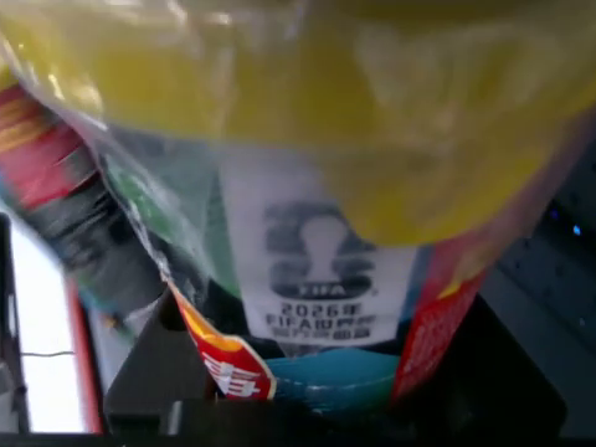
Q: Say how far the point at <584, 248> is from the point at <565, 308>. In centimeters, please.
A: 4.4 cm
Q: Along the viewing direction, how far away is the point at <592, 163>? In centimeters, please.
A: 23.8 cm
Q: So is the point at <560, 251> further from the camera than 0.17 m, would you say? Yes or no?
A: yes
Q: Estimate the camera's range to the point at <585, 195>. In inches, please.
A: 9.7 in
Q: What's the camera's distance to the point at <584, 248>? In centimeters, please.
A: 25.3 cm
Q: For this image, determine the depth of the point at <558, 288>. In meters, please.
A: 0.273 m
